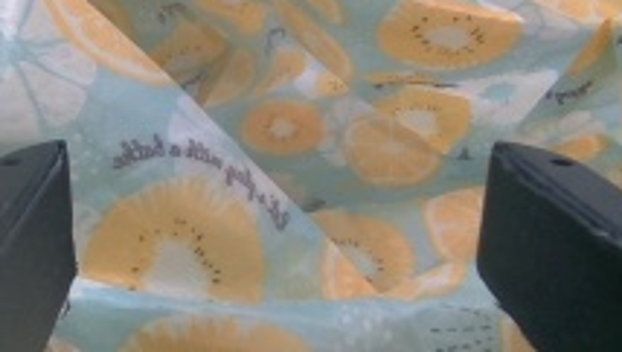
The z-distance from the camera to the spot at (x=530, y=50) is 248 millimetres.
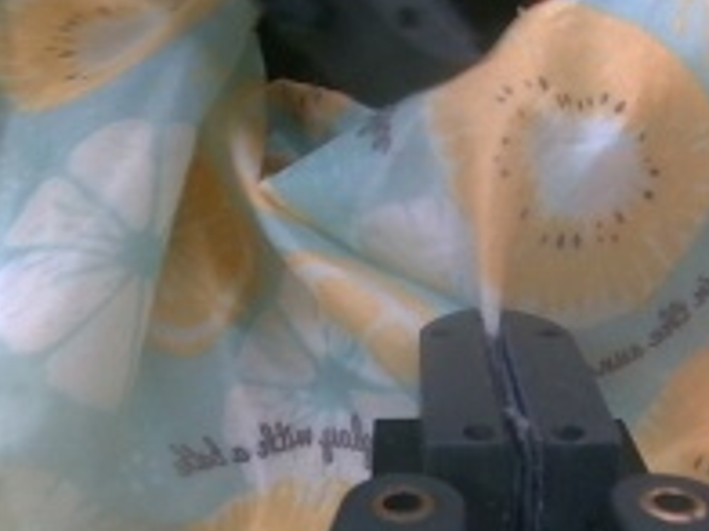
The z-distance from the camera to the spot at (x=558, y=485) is 75 millimetres.
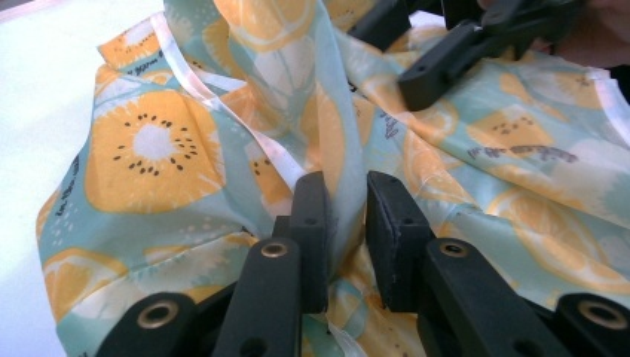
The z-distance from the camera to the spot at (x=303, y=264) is 76 millimetres.
